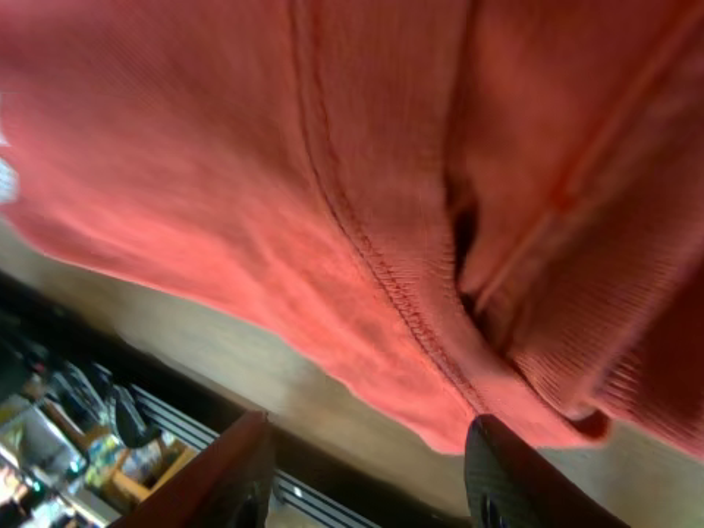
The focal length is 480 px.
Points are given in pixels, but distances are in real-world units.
From pixel (x=632, y=134) to pixel (x=338, y=91) it is 63 mm.
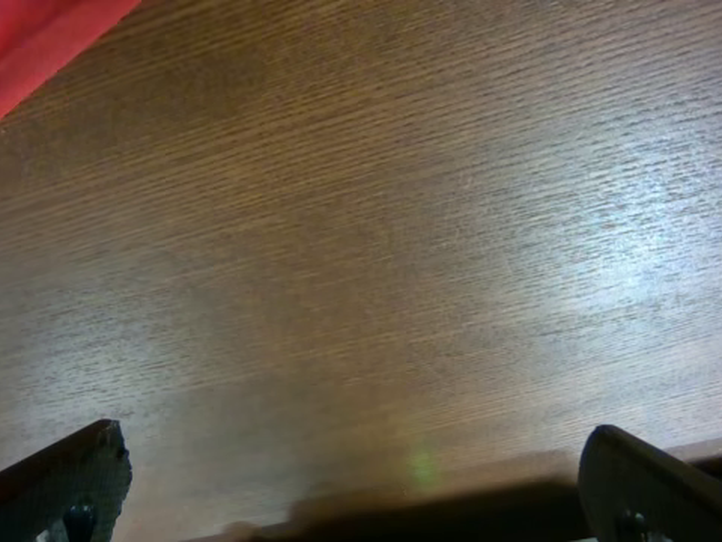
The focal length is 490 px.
From pixel (x=694, y=490) to pixel (x=342, y=431) it is 206 mm.
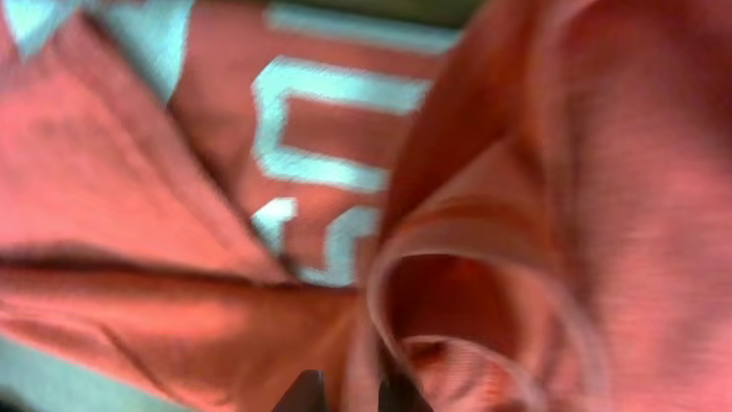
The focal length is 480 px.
From pixel (x=202, y=319) to pixel (x=103, y=66) it is 77 mm.
